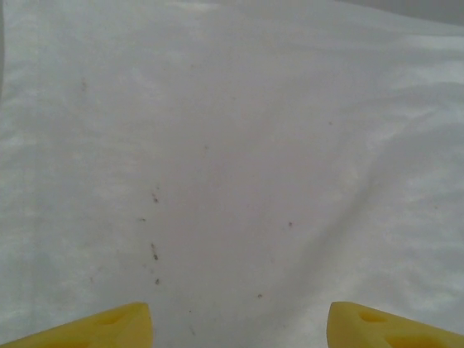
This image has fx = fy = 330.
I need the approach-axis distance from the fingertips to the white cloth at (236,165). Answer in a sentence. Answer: Only counting the approach direction, the white cloth at (236,165) is forward of the fingertip plane by 4.6in.
